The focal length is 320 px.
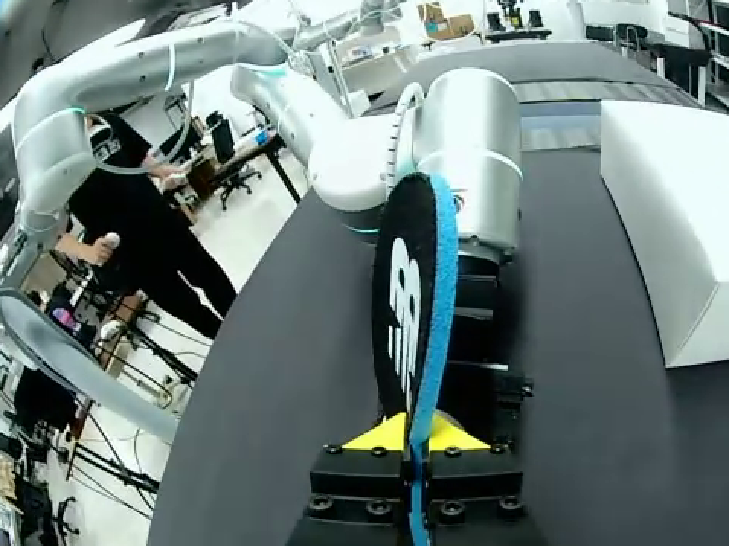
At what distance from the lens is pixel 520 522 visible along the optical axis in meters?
0.051

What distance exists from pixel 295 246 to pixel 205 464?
43.9 centimetres

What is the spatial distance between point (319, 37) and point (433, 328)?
1.766m

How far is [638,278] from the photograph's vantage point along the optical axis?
0.922 ft

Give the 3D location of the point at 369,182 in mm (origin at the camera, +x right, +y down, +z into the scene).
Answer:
(3, -84, 291)

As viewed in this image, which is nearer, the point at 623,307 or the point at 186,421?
the point at 623,307

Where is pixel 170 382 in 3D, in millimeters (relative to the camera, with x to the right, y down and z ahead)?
(-1371, 697, 1823)

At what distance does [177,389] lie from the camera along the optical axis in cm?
172.2

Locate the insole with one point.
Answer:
(404, 290)

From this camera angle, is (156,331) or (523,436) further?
(156,331)

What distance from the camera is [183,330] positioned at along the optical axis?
2.252 metres

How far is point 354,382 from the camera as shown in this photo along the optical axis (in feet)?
1.196

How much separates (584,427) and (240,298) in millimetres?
601

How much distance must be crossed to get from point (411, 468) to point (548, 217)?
44.1cm

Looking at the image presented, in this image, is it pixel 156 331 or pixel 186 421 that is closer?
pixel 186 421

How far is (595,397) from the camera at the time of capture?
0.228 metres

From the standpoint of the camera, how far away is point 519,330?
0.318 m

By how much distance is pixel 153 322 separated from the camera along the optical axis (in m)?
2.613
